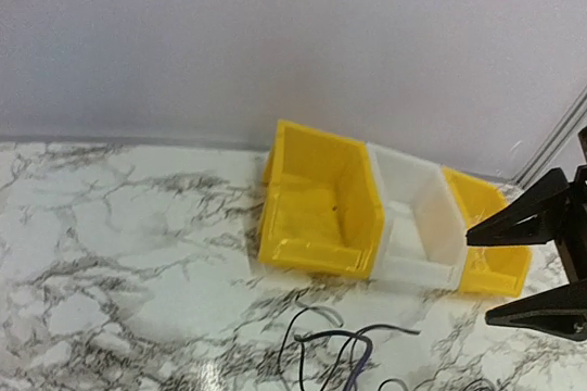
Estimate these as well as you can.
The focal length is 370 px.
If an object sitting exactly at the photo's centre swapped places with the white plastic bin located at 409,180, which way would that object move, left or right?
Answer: right
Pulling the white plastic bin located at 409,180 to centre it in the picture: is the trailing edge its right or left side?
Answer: right
